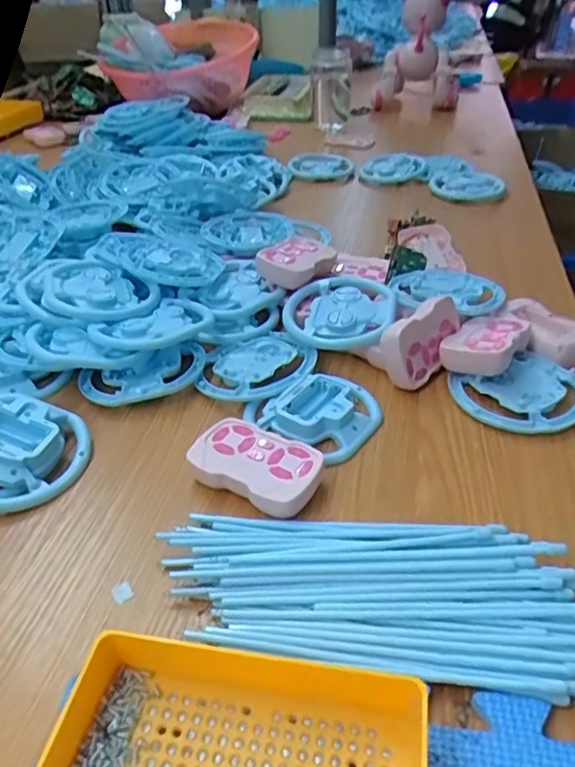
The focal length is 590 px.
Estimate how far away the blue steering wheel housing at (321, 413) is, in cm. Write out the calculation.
Endpoints: (246, 404), (347, 460)
Real size ≈ 8.9 cm
Size in the image = √((347 - 246)² + (460 - 404)²) = 115 px
Distance from the camera = focal length · real size / size in the image = 590 · 8.9 / 115 = 45.7 cm
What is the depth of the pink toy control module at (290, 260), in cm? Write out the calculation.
Endpoints: (262, 278), (331, 246)
Real size ≈ 7.5 cm
Size in the image = √((331 - 262)² + (278 - 246)²) = 76 px
Distance from the camera = focal length · real size / size in the image = 590 · 7.5 / 76 = 58.2 cm
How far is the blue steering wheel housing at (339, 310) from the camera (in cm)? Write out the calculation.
Endpoints: (282, 314), (396, 314)
Real size ≈ 10.2 cm
Size in the image = 396 - 282 = 114 px
Distance from the camera = focal length · real size / size in the image = 590 · 10.2 / 114 = 52.8 cm
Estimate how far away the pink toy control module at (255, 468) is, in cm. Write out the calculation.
Endpoints: (198, 437), (314, 493)
Real size ≈ 8.7 cm
Size in the image = √((314 - 198)² + (493 - 437)²) = 129 px
Distance from the camera = focal length · real size / size in the image = 590 · 8.7 / 129 = 39.8 cm
